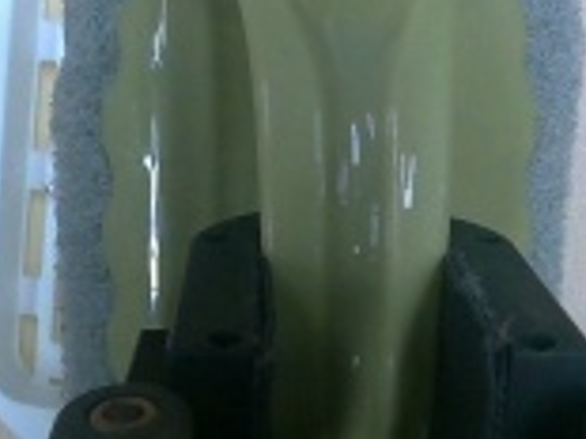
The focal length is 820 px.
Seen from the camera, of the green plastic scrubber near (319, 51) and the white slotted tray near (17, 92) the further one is the white slotted tray.
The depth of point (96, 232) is 0.127 m.
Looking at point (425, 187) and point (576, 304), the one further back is point (576, 304).
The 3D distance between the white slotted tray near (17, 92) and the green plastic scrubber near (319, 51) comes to 0.132 m.
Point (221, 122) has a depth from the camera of 0.111 m.
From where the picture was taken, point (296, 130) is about 0.094 m away.
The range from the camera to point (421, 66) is 0.096 m.
